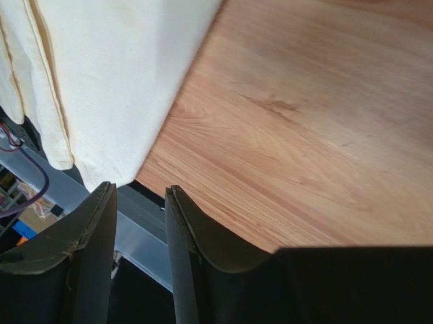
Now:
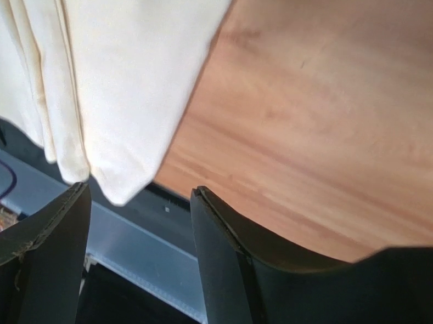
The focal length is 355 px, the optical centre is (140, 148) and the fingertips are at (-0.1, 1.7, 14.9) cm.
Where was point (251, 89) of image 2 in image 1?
[283, 155]
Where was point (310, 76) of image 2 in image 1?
[350, 157]
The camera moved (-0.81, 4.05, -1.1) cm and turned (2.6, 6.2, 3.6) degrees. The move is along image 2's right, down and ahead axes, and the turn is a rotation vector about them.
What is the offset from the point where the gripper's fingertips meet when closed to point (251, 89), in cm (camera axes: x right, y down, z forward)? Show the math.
In image 1: (283, 155)
Lens distortion: small
Corrected for the turn = (283, 155) rotated by (-2.6, -6.2, -3.6) degrees = (241, 163)
Parallax in y = 163 - 89 = 74 px
Pixels from centre = 163 - 148 = 15 px
Depth = (focal length × move down - pixels from centre × move ahead) / parallax = (355 × 4.05 - 15 × (-1.1)) / 74 = (1437.75 - (-16.5)) / 74 = 1454.25 / 74 = 19.7 cm
Right of the camera = (x - centre x) × depth / focal length = (251 - 140) × 19.7 / 355 = 6.2 cm
Down from the camera = (y - centre y) × depth / focal length = (89 - 148) × 19.7 / 355 = -3.3 cm
Offset = (right, down, depth) - fingertips = (6.2, -3.3, 19.7) - (-0.1, 1.7, 14.9) = (6.3, -5.0, 4.8) cm
Between the fingers? no
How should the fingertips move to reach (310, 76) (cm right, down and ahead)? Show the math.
In image 1: (350, 157)
Lens distortion: small
Corrected for the turn = (350, 157) rotated by (-2.6, -6.2, -3.6) degrees = (302, 161)
Parallax in y = 161 - 76 = 85 px
Pixels from centre = 161 - 148 = 13 px
Depth = (focal length × move down - pixels from centre × move ahead) / parallax = (355 × 4.05 - 13 × (-1.1)) / 85 = (1437.75 - (-14.3)) / 85 = 1452.05 / 85 = 17.1 cm
Right of the camera = (x - centre x) × depth / focal length = (310 - 140) × 17.1 / 355 = 8.2 cm
Down from the camera = (y - centre y) × depth / focal length = (76 - 148) × 17.1 / 355 = -3.5 cm
Offset = (right, down, depth) - fingertips = (8.2, -3.5, 17.1) - (-0.1, 1.7, 14.9) = (8.3, -5.2, 2.2) cm
Between the fingers? no
